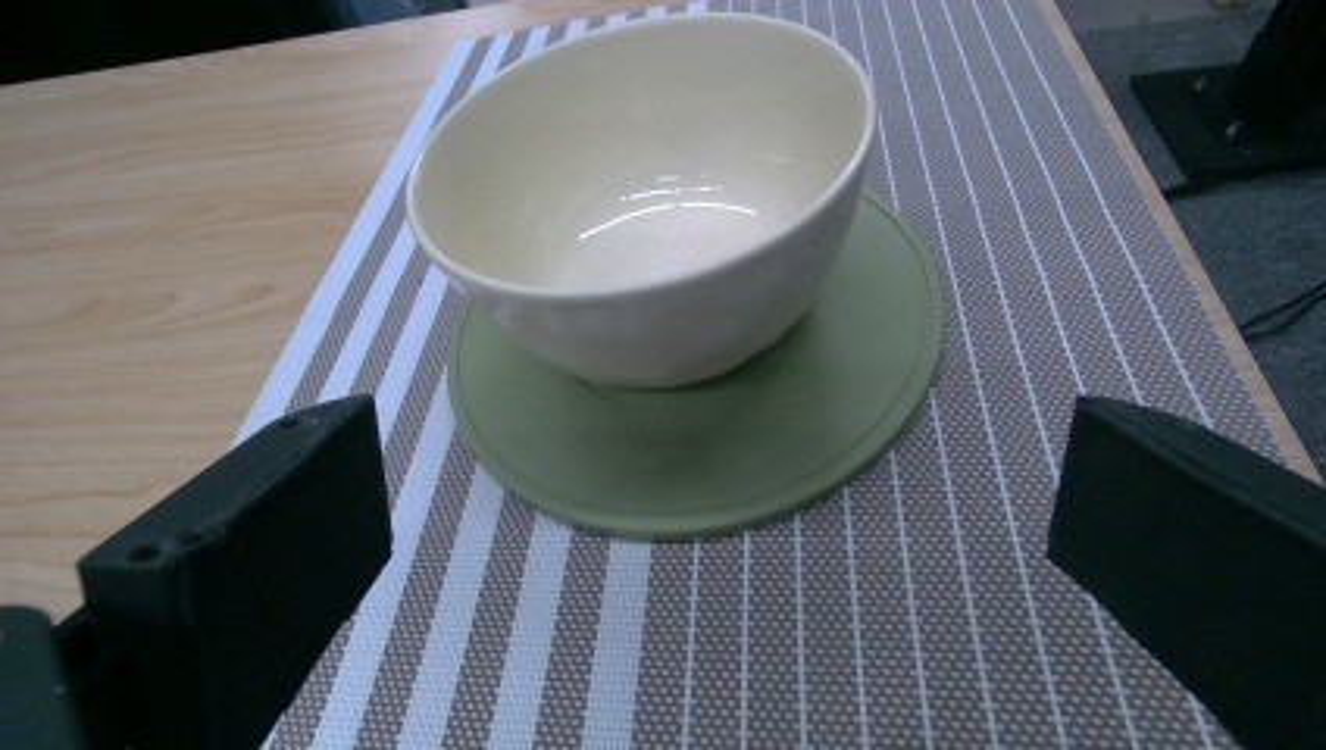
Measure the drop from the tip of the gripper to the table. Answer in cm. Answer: about 7.3 cm
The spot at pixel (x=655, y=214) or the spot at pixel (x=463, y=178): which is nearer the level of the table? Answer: the spot at pixel (x=655, y=214)
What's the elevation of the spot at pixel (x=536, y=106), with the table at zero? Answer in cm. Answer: about 6.0 cm
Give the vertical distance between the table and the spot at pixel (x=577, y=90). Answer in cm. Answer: about 5.9 cm
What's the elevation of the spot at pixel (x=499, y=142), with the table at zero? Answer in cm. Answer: about 5.8 cm
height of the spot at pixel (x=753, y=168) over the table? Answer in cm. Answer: about 3.0 cm
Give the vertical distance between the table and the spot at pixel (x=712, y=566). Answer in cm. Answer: about 0.0 cm
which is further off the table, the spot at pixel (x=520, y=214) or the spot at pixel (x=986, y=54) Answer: the spot at pixel (x=520, y=214)
